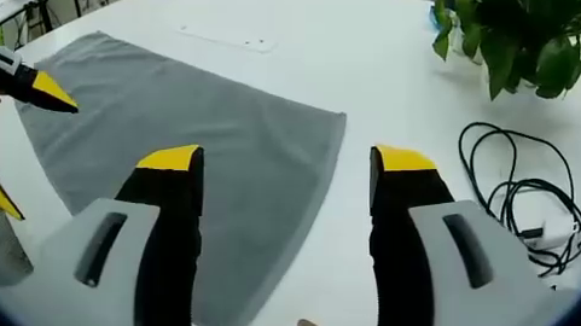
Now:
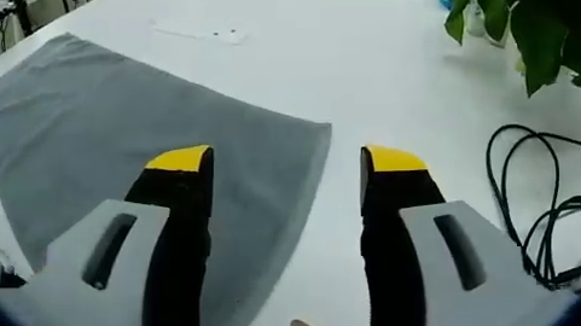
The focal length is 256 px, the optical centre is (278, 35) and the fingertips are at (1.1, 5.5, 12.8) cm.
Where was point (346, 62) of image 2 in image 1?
[355, 71]
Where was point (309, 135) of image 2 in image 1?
[328, 122]
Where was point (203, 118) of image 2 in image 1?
[246, 109]
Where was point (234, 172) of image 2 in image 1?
[274, 148]
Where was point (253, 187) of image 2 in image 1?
[288, 159]
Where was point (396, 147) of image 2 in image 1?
[404, 147]
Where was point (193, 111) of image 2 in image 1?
[237, 104]
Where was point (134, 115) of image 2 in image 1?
[186, 106]
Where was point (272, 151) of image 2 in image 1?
[302, 133]
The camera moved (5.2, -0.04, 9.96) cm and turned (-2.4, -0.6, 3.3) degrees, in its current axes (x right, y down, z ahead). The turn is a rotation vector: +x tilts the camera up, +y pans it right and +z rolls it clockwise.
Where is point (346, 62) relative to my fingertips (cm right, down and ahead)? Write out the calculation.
In image 1: (355, 71)
Lens distortion: too large to triangulate
Depth by eye: about 37.2 cm
Right of the camera: about 10.1 cm
Down from the camera: about 4.0 cm
From the fingertips = (right, down, depth) - fingertips = (10.1, 4.0, 37.2) - (1.1, 5.5, 12.8) = (9.0, -1.5, 24.4) cm
Would closing now pinch that exact spot? no
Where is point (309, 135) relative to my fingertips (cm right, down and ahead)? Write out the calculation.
In image 1: (328, 122)
Lens distortion: small
Without the rotation = (328, 122) rotated by (2.4, 0.6, -3.3) degrees = (335, 107)
Parallax in y = 107 - 135 = -28 px
Pixels from centre = 107 - 35 = 72 px
Depth = (focal length * move down - pixels from centre * move ahead) / parallax = (256 * (-0.04) - 72 * 9.96) / (-28) = (-10.24 - 717.12) / (-28) = -727.36 / (-28) = 26.0 cm
Right of the camera: about 3.3 cm
Down from the camera: about 10.8 cm
From the fingertips = (right, down, depth) - fingertips = (3.3, 10.8, 26.0) - (1.1, 5.5, 12.8) = (2.2, 5.3, 13.2) cm
Would closing now pinch that exact spot? no
